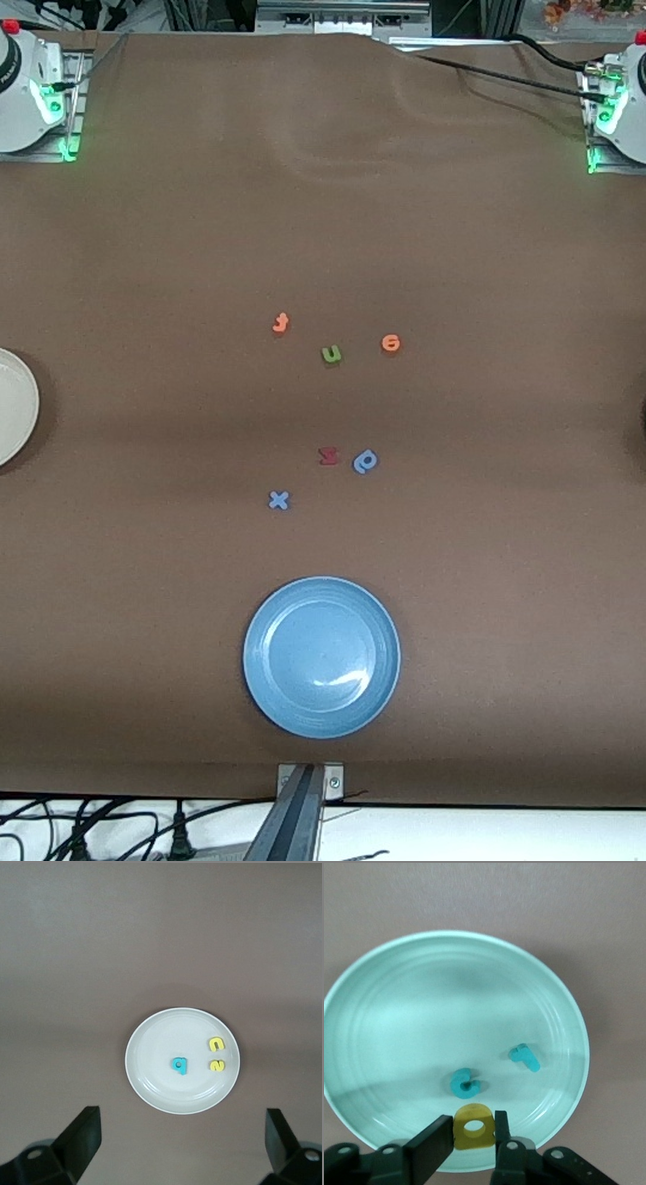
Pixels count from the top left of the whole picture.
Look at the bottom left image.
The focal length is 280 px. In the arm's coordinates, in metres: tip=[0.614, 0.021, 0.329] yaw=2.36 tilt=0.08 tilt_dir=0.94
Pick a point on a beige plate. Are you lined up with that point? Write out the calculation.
Beige plate: at (155, 1039)
Where the gripper would land: (193, 1011)
Error right in the picture: about -0.068 m
Error up in the picture: about -0.053 m
Picture right, in the arm's axes = (cos(yaw), sin(yaw)) = (cos(2.36), sin(2.36)) = (-0.710, 0.704)
Picture up, in the arm's axes = (-sin(yaw), cos(yaw)) = (-0.704, -0.710)
Move = error right * picture right + error up * picture up = -0.068 * (-0.710, 0.704) + (-0.053) * (-0.704, -0.710) = (0.086, -0.010) m
Target = tip + move = (0.614, 0.021) + (0.086, -0.010) = (0.700, 0.011) m
Distance to move = sqrt(0.086^2 + (-0.010)^2) = 0.087 m
Lined up (within 0.02 m)? 0.087 >= 0.02, so no
